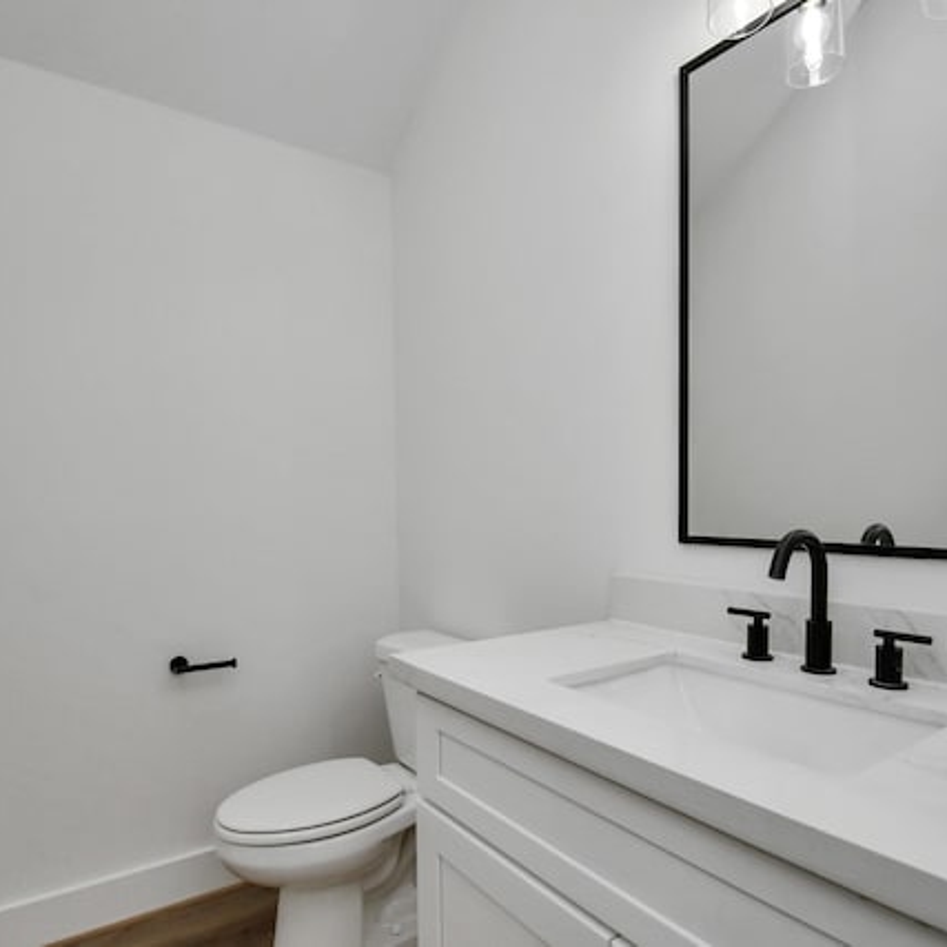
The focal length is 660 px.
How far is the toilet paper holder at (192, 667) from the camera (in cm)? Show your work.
Edges: (168, 666), (237, 660)
Physical span: about 19.0 cm
Span in pixels = sqrt((237 - 168)^2 + (666 - 660)^2) = 69 px
Distance = focal length * physical span / span in pixels = 660 * 19.0 / 69 = 181.7 cm
